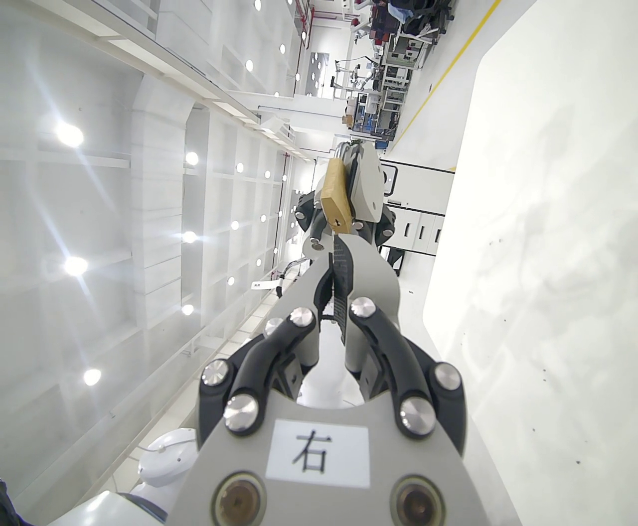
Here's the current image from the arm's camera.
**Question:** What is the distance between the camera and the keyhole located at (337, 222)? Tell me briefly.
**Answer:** Roughly 0.16 metres from the viewpoint.

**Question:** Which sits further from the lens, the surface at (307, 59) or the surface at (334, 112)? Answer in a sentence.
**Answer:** The surface at (307, 59) is further away.

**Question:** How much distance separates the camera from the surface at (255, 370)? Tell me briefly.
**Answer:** Estimated at 0.07 metres.

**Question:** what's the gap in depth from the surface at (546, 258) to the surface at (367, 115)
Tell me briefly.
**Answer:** Roughly 5.14 metres.

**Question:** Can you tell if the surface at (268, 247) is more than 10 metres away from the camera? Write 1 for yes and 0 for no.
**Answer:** 0

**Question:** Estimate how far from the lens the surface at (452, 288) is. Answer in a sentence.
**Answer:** It's 0.46 metres away.

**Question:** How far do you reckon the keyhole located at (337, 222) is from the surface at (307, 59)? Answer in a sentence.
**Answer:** I get 7.29 metres.

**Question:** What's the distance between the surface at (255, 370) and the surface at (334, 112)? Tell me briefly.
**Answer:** Roughly 5.51 metres.

